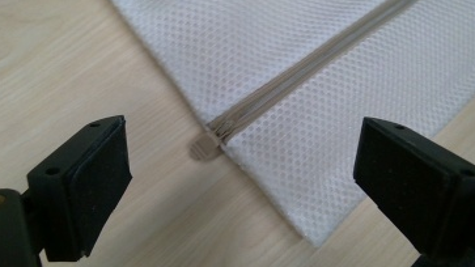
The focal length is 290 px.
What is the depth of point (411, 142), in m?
0.079
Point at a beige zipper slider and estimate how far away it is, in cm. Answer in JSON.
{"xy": [204, 147], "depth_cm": 15.8}
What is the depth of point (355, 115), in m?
0.175
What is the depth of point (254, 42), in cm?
17.6
